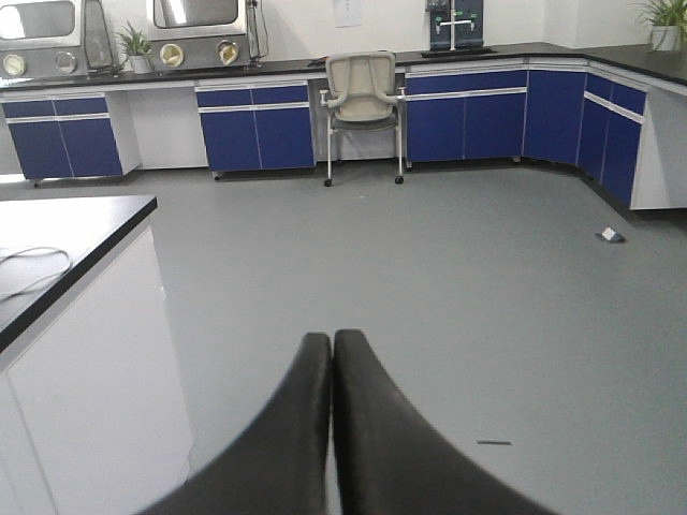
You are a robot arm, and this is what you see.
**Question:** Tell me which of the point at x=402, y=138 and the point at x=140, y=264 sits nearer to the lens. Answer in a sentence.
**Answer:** Comparing the point at x=402, y=138 and the point at x=140, y=264, the smaller distance from the camera belongs to the point at x=140, y=264.

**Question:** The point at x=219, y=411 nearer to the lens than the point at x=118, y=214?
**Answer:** nope

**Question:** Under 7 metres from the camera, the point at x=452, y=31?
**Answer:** yep

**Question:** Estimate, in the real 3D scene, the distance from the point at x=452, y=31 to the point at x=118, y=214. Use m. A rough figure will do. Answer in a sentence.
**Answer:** The segment joining the point at x=452, y=31 and the point at x=118, y=214 has a length of 3.4 metres.

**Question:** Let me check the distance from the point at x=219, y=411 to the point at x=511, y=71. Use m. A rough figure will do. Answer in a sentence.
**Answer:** Measured point to point, the point at x=219, y=411 and the point at x=511, y=71 are 2.9 metres apart.

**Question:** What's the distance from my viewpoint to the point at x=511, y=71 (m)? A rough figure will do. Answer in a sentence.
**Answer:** The point at x=511, y=71 has a depth from the camera of 3.5 metres.

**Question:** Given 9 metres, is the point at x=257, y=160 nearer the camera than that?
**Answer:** yep

